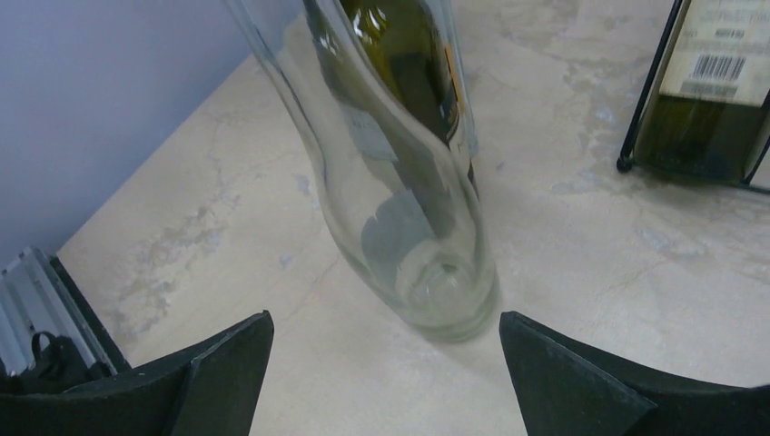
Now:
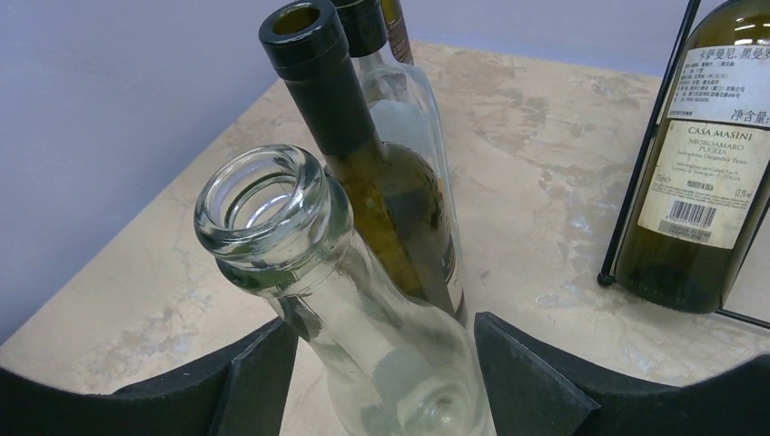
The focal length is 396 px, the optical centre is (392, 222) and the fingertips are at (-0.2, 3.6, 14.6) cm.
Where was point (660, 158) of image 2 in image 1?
[687, 15]
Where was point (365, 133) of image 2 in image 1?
out of view
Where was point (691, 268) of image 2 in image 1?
[713, 133]
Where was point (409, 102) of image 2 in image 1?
out of view
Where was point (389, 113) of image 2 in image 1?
out of view
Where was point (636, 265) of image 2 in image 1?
[655, 139]
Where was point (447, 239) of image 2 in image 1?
[447, 93]
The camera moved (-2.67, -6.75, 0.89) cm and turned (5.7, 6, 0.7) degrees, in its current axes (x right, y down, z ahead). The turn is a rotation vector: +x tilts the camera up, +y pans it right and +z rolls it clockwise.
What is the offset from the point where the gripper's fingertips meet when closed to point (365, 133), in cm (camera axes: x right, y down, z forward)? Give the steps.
Match in image 1: out of view, so can't triangulate
Depth by eye ≈ 17.5 cm
Right of the camera = (x − centre x) × depth ÷ focal length = (365 − 392) × 17.5 ÷ 396 = -1.2 cm
Down from the camera = (y − centre y) × depth ÷ focal length = (133 − 222) × 17.5 ÷ 396 = -3.9 cm
From the fingertips = (right, down, depth) − fingertips = (-1.2, -3.9, 17.5) − (-0.2, 3.6, 14.6) = (-1.0, -7.5, 2.9) cm
Between the fingers? no
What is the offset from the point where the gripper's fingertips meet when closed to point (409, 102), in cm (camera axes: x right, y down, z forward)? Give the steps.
Match in image 1: out of view, so can't triangulate
Depth by eye ≈ 24.3 cm
Right of the camera = (x − centre x) × depth ÷ focal length = (409 − 392) × 24.3 ÷ 396 = 1.0 cm
Down from the camera = (y − centre y) × depth ÷ focal length = (102 − 222) × 24.3 ÷ 396 = -7.4 cm
From the fingertips = (right, down, depth) − fingertips = (1.0, -7.4, 24.3) − (-0.2, 3.6, 14.6) = (1.2, -11.0, 9.7) cm
Between the fingers? no
